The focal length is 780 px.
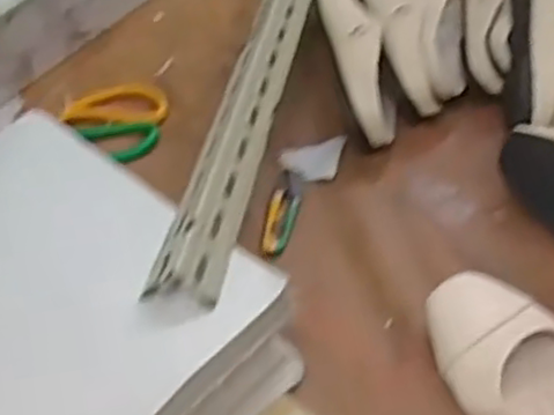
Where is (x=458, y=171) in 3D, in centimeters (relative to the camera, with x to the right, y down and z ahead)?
(15.1, -3.0, 64.4)

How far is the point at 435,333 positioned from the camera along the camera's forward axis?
1.708 ft

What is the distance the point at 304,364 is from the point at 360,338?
0.149ft

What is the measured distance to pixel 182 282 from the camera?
45.1cm

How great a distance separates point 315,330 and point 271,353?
4.9 centimetres

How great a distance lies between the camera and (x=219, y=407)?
50.4cm

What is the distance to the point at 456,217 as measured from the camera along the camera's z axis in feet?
2.017

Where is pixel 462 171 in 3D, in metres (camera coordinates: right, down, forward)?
(0.154, -0.030, 0.644)

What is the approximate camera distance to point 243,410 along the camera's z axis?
1.671ft

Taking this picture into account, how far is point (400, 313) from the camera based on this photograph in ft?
1.842

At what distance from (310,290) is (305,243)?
48 mm

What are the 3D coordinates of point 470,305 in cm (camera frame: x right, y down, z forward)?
(13.0, 6.6, 51.9)

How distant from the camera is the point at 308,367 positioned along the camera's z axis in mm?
537

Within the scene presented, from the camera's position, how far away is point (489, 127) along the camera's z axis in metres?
0.664

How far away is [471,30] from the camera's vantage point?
2.298ft
